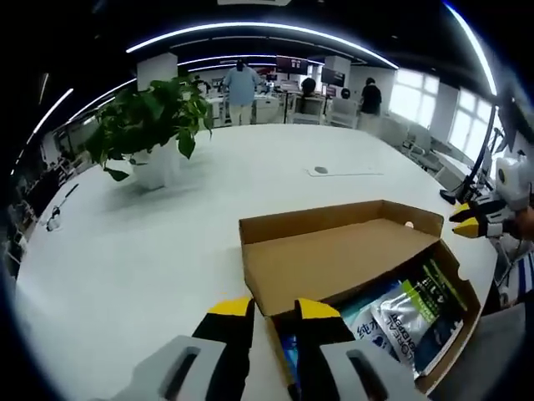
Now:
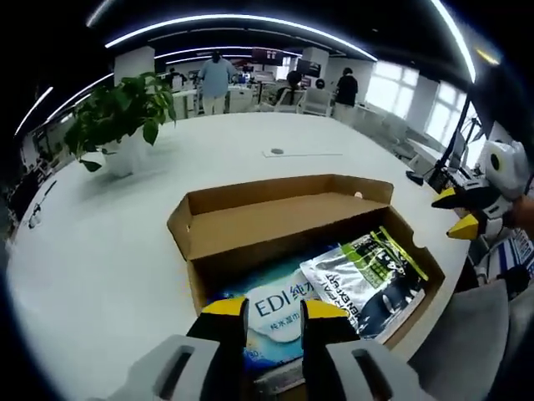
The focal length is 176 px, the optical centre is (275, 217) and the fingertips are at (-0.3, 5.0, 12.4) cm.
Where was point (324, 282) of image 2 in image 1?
[389, 321]
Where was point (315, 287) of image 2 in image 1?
[382, 327]
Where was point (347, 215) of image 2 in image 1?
[411, 255]
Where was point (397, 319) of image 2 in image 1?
[442, 350]
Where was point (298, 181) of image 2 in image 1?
[353, 209]
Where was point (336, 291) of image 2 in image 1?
[398, 329]
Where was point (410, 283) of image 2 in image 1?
[454, 316]
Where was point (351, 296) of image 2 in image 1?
[410, 333]
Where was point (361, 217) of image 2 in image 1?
[420, 254]
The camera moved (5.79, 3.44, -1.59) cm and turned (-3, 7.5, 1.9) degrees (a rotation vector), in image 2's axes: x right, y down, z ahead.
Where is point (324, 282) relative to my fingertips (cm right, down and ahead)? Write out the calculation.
In image 1: (389, 321)
Lens distortion: too large to triangulate
Depth by eye: about 17.7 cm
Right of the camera: about 5.4 cm
Down from the camera: about 7.0 cm
Offset = (right, down, depth) - fingertips = (5.4, 7.0, 17.7) - (-0.3, 5.0, 12.4) = (5.7, 2.0, 5.3) cm
If I closed now, would that point be between the fingertips? no
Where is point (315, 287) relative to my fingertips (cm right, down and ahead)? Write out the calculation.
In image 1: (382, 327)
Lens distortion: too large to triangulate
Depth by eye: about 17.1 cm
Right of the camera: about 4.2 cm
Down from the camera: about 7.3 cm
Offset = (right, down, depth) - fingertips = (4.2, 7.3, 17.1) - (-0.3, 5.0, 12.4) = (4.5, 2.3, 4.7) cm
If I closed now, would that point be between the fingertips? no
